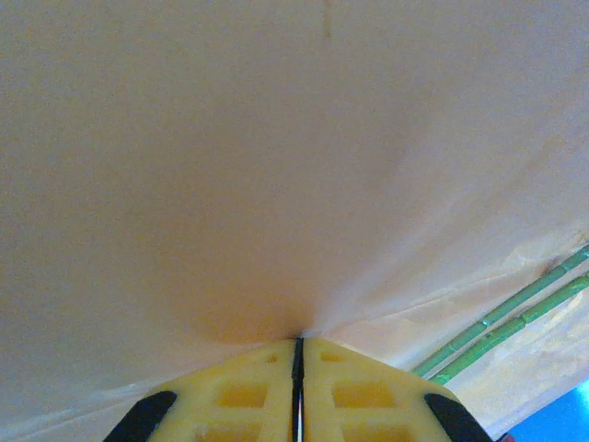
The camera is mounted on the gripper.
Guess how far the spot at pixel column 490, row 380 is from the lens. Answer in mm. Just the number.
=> 212
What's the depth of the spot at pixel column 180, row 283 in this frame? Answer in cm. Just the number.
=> 6.6
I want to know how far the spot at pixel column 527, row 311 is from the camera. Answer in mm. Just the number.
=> 166
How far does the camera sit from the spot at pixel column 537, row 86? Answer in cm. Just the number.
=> 6.8
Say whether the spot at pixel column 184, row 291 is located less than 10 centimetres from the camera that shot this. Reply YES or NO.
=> YES.
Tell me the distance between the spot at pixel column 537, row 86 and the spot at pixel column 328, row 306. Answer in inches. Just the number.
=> 2.6
